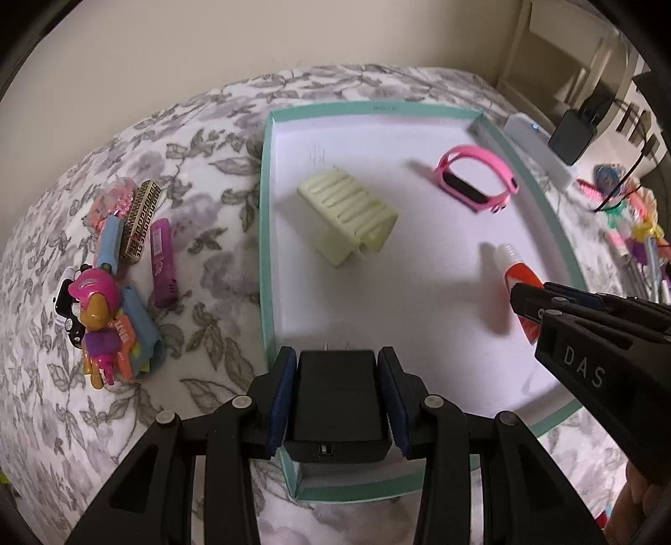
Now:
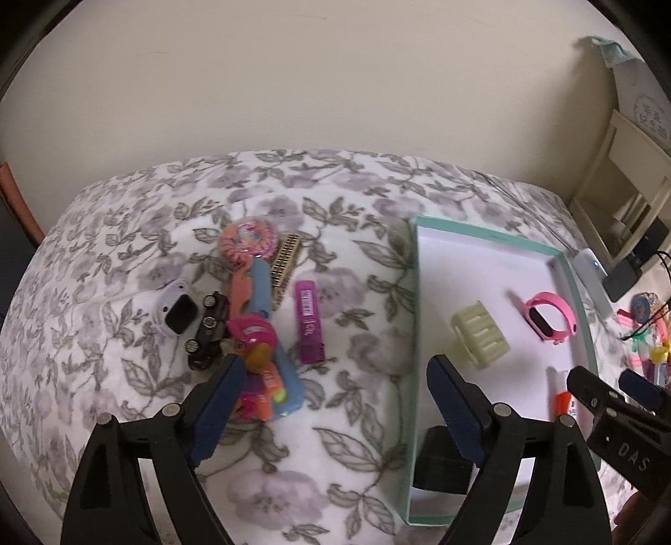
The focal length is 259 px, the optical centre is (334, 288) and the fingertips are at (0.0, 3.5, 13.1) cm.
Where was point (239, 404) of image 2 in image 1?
[99, 368]
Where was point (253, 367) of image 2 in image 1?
[92, 323]
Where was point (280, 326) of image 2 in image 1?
[142, 276]
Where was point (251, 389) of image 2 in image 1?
[104, 348]
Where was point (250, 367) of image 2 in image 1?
[89, 324]
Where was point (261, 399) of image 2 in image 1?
[119, 357]
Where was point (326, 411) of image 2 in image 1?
[188, 356]
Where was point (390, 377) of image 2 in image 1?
[250, 296]
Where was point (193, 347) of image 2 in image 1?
[69, 325]
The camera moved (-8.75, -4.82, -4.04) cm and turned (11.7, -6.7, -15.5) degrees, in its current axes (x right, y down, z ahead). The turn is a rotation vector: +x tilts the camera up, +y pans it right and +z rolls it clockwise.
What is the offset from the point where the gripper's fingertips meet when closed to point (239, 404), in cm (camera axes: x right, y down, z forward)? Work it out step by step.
In image 1: (99, 368)
Lens distortion: too large to triangulate
Estimated depth ≈ 16.1 cm
Right of the camera ≈ -6.7 cm
Down from the camera ≈ 8.3 cm
From the fingertips = (right, down, depth) - fingertips = (-6.7, 8.3, 16.1) - (0.0, 3.5, 13.1) = (-6.7, 4.8, 3.0) cm
Is that point where the fingertips would close? no
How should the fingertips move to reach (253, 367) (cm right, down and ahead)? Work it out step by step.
In image 1: (92, 323)
Lens distortion: too large to triangulate
Estimated depth ≈ 16.3 cm
Right of the camera ≈ -5.5 cm
Down from the camera ≈ 5.3 cm
From the fingertips = (right, down, depth) - fingertips = (-5.5, 5.3, 16.3) - (0.0, 3.5, 13.1) = (-5.5, 1.8, 3.2) cm
Is that point where the fingertips would close? no
